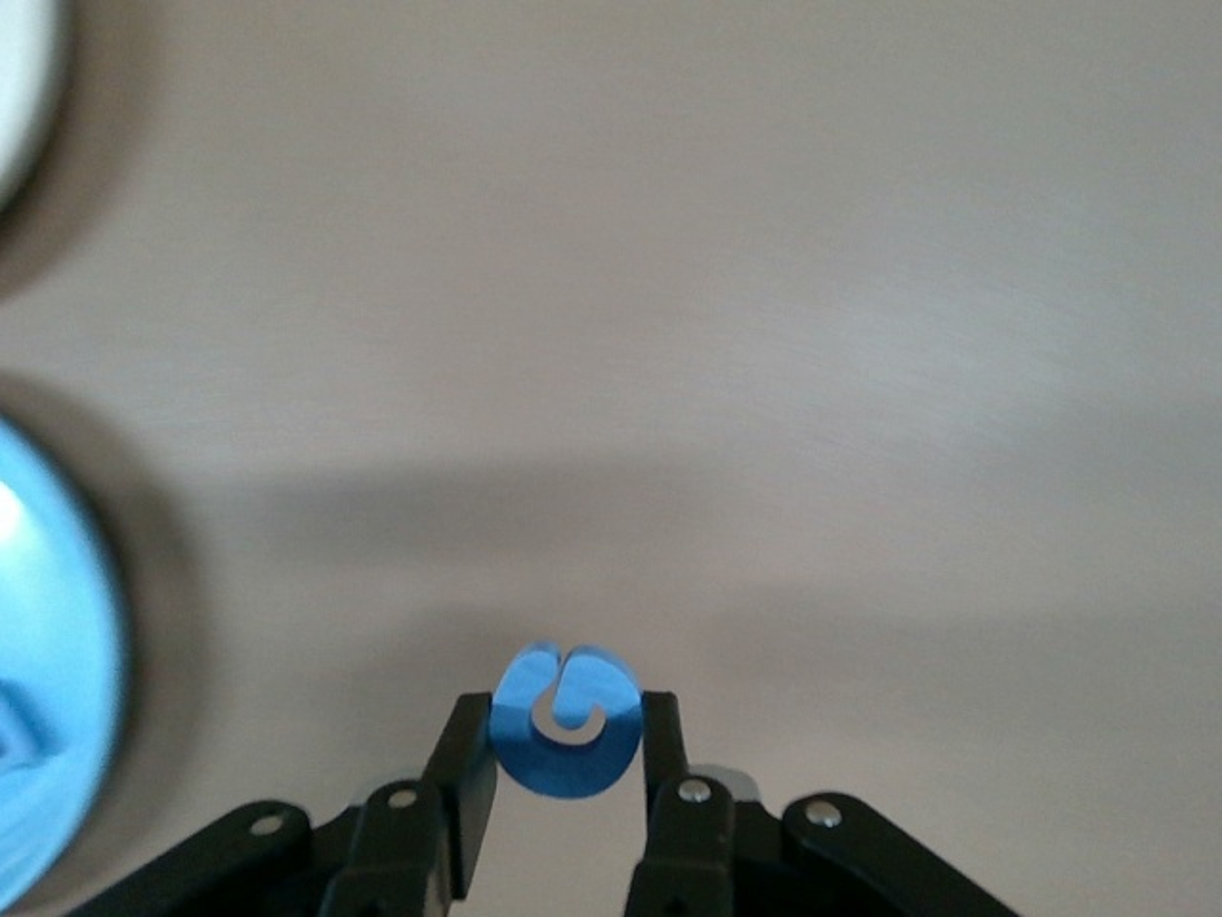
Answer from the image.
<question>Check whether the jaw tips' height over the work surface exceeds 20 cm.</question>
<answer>no</answer>
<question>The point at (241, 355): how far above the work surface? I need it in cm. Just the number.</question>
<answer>0</answer>
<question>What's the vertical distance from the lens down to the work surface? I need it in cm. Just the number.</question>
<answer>24</answer>
